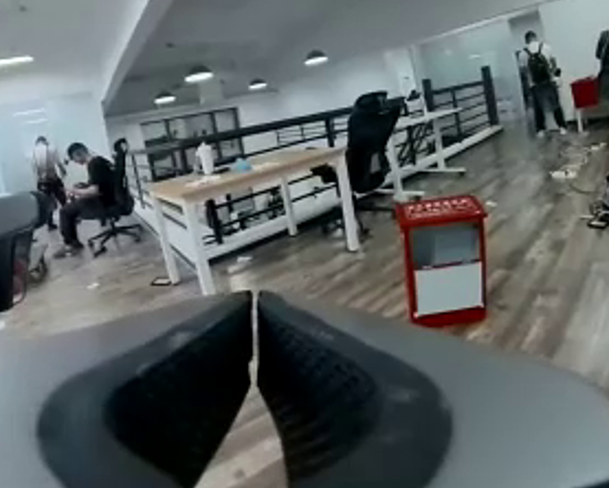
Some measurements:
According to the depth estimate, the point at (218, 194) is 1.72 metres from the camera.
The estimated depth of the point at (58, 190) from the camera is 3.15 metres.
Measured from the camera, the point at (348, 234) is 2.44 metres away.
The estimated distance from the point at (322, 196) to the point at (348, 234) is 1.18 metres.
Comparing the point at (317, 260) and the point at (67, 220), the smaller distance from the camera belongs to the point at (317, 260).
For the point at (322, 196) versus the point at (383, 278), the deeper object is the point at (322, 196).
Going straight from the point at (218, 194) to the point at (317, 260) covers 0.98 metres.
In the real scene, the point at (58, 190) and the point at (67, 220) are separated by 0.40 metres, point to point.
